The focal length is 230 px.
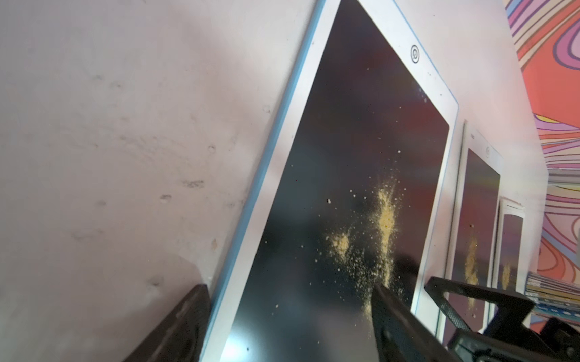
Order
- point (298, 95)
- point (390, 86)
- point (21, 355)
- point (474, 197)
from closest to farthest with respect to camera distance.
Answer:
point (21, 355), point (298, 95), point (390, 86), point (474, 197)

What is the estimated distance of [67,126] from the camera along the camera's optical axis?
0.225ft

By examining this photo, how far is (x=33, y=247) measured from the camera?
0.219 ft

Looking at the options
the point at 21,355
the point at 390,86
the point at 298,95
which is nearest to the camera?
the point at 21,355

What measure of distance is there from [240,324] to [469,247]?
29.9 centimetres

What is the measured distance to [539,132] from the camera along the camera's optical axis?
535mm

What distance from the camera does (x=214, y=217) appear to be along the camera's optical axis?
0.321ft

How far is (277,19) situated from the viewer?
108mm

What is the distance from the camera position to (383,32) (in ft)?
0.516

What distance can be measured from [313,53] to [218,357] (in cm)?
14.8

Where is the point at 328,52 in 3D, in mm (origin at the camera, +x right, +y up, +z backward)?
(22, 70, -128)

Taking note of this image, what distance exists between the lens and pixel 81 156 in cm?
7.1

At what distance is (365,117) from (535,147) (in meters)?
0.595

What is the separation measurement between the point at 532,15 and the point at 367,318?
501 millimetres

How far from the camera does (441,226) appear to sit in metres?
0.234

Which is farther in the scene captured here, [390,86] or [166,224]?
[390,86]

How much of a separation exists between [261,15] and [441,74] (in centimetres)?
19.8

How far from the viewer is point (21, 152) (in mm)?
63

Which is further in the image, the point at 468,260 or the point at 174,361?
the point at 468,260

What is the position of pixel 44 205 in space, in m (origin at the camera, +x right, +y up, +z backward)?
(-0.075, -0.007, -0.067)

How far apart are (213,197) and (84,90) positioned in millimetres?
54

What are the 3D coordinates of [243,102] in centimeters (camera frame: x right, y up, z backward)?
(-2.1, 3.4, -10.1)
